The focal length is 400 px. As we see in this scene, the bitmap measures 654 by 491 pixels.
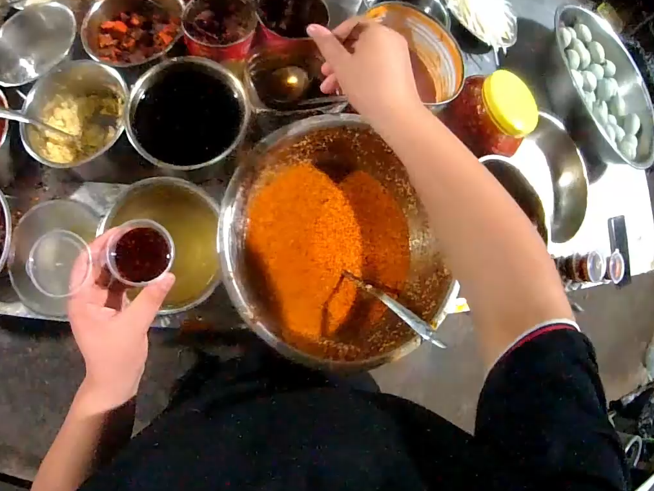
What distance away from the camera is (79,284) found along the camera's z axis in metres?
0.28

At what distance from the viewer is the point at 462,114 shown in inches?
20.73

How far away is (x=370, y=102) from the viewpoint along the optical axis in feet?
1.05

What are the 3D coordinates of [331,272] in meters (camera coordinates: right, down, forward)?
(0.006, 0.036, 0.536)

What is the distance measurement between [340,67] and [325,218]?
0.799ft

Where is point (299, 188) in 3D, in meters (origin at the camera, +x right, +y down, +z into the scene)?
(-0.038, -0.077, 0.537)

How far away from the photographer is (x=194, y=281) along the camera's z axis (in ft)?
1.72

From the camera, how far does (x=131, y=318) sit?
0.938ft

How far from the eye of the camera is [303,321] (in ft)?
1.70

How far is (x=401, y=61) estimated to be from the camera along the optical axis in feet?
1.03

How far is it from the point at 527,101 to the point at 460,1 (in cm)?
32.4

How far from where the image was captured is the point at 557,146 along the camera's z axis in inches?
27.21

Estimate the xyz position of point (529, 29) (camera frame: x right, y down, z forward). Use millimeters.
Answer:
(589, -531, 857)

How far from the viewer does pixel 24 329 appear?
1.11m
